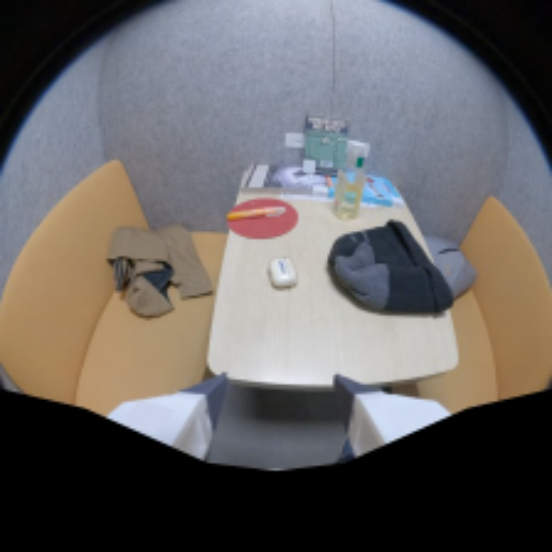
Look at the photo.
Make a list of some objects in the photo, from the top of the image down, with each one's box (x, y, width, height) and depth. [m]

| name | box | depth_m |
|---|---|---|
| green box | [306, 116, 41, 54] | 0.572 |
| clear plastic bottle | [333, 158, 32, 61] | 0.450 |
| magazine | [330, 172, 74, 35] | 0.600 |
| red round mat | [227, 197, 71, 42] | 0.486 |
| white earbud case | [269, 259, 29, 29] | 0.370 |

